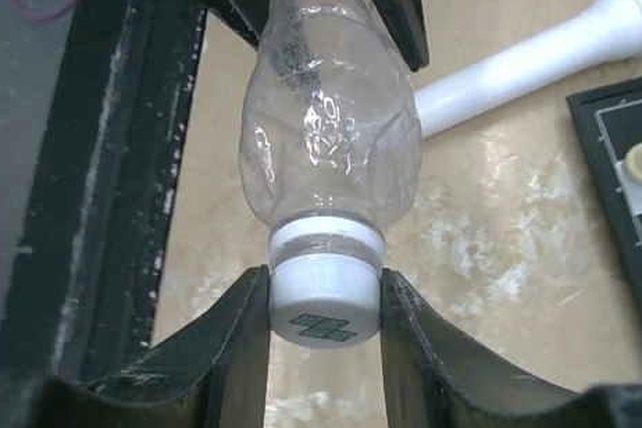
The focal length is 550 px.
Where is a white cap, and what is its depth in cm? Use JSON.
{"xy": [325, 292], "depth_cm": 13.1}
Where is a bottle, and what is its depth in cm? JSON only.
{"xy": [331, 139], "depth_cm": 15.1}
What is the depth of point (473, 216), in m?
0.370
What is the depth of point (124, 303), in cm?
38.3
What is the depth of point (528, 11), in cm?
39.7
